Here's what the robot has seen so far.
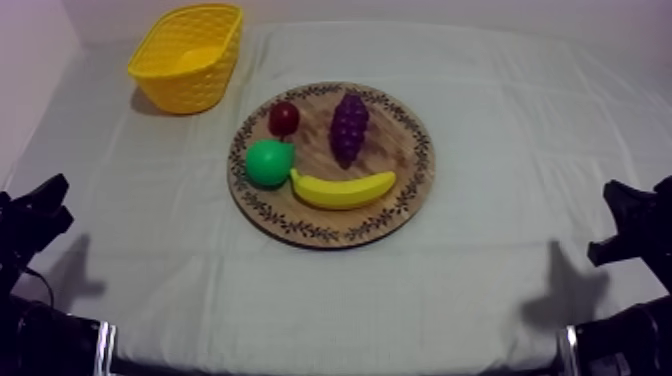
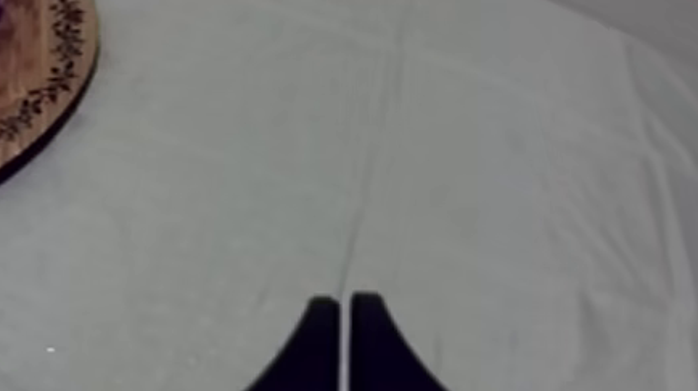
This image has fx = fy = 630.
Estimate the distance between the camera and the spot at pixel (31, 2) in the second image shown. 406 millimetres
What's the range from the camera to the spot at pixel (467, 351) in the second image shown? 303 millimetres
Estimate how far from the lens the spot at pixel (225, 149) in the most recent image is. 361 millimetres
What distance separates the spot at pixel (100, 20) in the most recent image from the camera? 419 millimetres
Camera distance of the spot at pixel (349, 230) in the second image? 340 millimetres
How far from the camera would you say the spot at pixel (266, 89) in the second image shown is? 406 millimetres
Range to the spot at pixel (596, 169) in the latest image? 426 millimetres
